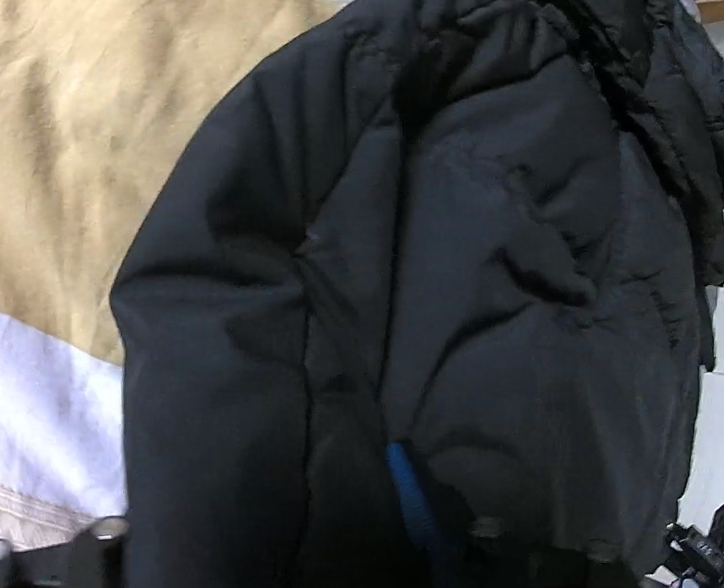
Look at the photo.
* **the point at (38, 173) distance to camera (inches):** 4
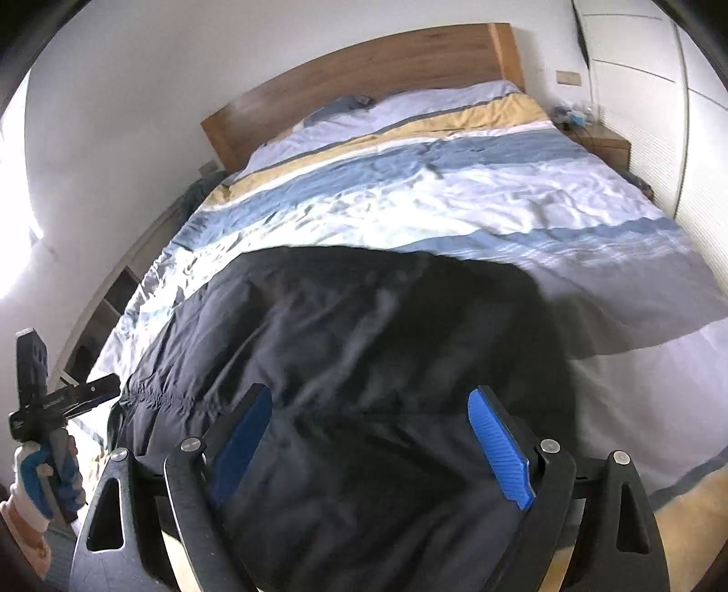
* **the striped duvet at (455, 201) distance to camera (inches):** 21
